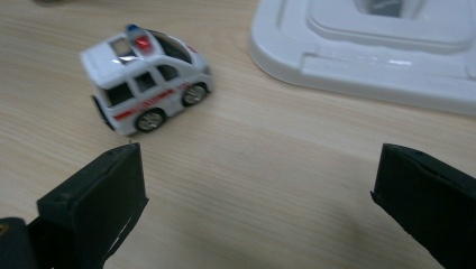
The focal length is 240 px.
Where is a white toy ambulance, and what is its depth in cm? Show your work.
Pixel: (147, 72)
Opposite edges: (122, 34), (169, 115)
Apparent size = √((169 - 122)² + (115 - 34)²) = 94 px
Real size ≈ 4.6 cm
Distance from the camera = focal length · real size / apparent size = 240 · 4.6 / 94 = 11.7 cm
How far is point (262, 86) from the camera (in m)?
0.148
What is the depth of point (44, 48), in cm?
18.2
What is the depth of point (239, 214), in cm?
11.0
